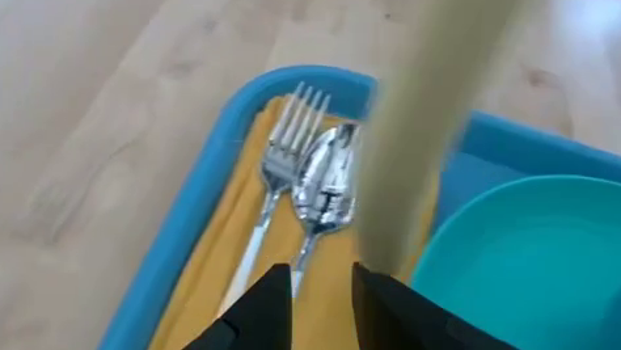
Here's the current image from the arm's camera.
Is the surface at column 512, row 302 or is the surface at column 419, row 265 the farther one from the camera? the surface at column 512, row 302
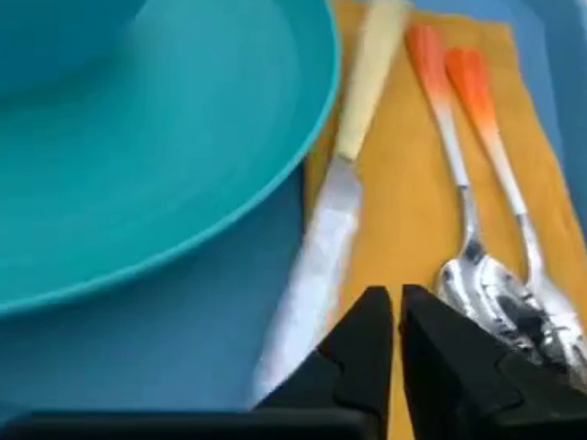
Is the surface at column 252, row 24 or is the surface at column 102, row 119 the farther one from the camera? the surface at column 252, row 24
